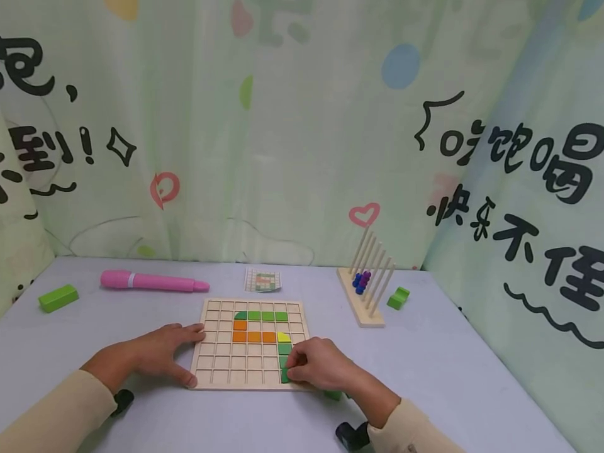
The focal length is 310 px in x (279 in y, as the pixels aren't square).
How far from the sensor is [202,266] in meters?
0.778

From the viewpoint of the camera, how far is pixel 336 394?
527 millimetres

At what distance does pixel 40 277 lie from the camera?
0.633 meters

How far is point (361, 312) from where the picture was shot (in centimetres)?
71.7

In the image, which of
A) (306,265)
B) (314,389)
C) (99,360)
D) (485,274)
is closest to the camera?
(99,360)

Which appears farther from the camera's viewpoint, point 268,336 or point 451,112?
point 451,112

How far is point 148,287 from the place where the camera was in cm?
65.7

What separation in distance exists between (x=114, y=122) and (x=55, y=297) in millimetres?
404

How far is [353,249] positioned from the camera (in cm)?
84.1

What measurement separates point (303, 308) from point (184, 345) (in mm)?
268

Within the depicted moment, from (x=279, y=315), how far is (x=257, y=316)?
4.8 centimetres

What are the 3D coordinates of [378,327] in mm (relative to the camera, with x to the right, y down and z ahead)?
(167, 249, 699)

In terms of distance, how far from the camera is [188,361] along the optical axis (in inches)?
20.96

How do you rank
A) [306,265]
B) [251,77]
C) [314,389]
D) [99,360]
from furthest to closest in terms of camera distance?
[306,265] → [251,77] → [314,389] → [99,360]

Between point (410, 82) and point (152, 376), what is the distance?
2.499ft

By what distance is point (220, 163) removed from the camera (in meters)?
0.684

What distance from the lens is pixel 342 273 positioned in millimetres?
839

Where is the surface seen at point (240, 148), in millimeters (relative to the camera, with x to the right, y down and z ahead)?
(-140, -195, 680)

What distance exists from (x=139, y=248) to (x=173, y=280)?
0.145 m

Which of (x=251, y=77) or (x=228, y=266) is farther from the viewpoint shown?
(x=228, y=266)

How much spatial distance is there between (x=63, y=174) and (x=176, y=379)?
20.87 inches

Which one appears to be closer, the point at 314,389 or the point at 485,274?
the point at 314,389

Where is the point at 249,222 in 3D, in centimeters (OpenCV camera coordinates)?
(-13.5, -1.0, 78.2)
